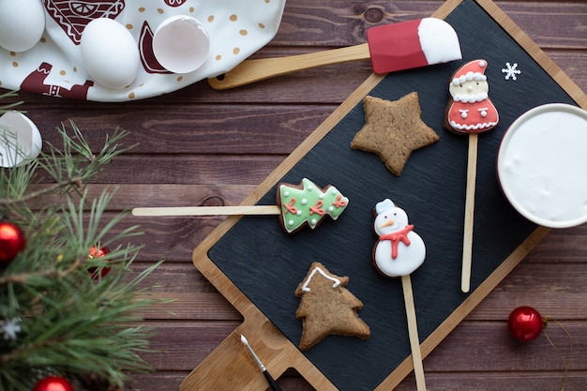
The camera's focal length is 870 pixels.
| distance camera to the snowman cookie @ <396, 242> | 679 millimetres |
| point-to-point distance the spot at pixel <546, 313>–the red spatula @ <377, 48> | 258 millimetres |
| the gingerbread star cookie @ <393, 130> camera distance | 692 millimetres |
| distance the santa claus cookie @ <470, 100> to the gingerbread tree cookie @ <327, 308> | 198 millimetres |
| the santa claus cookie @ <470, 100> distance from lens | 690 millimetres |
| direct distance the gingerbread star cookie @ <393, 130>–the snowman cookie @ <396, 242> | 89 millimetres |
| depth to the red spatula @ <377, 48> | 702 millimetres |
